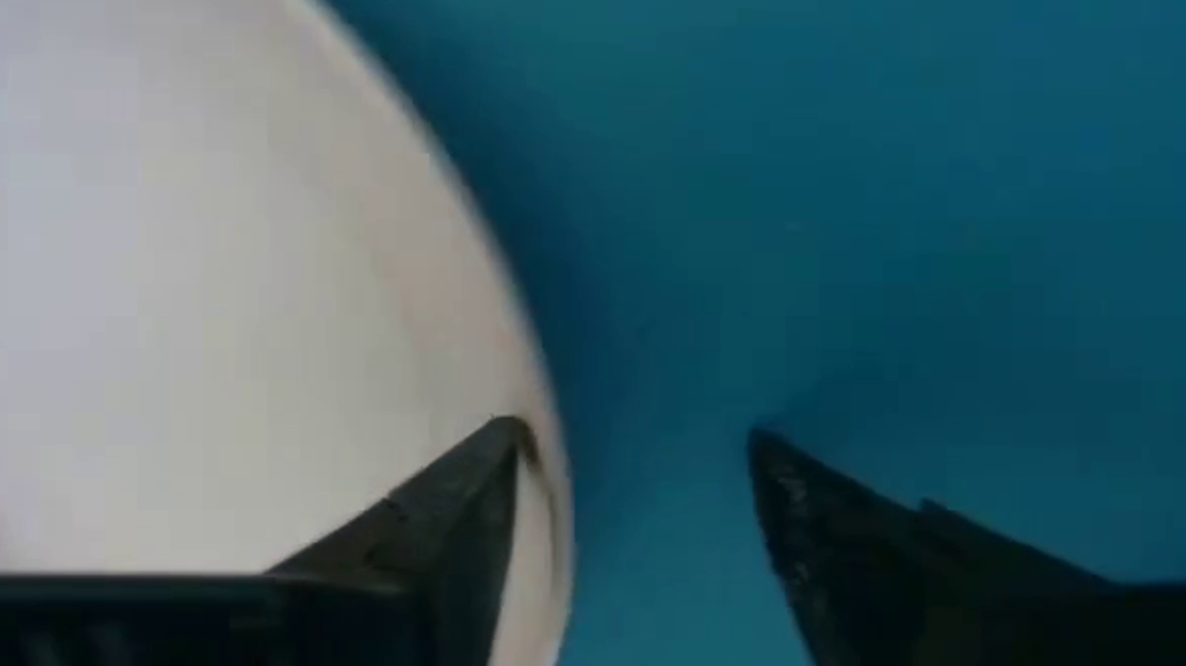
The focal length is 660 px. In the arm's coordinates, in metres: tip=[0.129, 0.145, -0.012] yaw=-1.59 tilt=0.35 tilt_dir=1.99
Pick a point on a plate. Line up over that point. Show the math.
Plate: at (156, 264)
Going straight down, the gripper lands at: (625, 433)
Gap right in the image ≈ -0.086 m
Gap up in the image ≈ 0.021 m
Image right, in the arm's axes = (cos(yaw), sin(yaw)) = (cos(-1.59), sin(-1.59)) = (-0.019, -1.000)
Image up, in the arm's axes = (-sin(yaw), cos(yaw)) = (1.000, -0.019)
Move = gap right × image right + gap up × image up = -0.086 × (-0.019, -1.000) + 0.021 × (1.000, -0.019) = (0.023, 0.086) m
Goal = tip + move = (0.129, 0.145) + (0.023, 0.086) = (0.152, 0.231) m
Length of the move = √(0.023² + 0.086²) = 0.089 m
Lined up to begin with (within 0.02 m)? 0.089 ≥ 0.02, so no
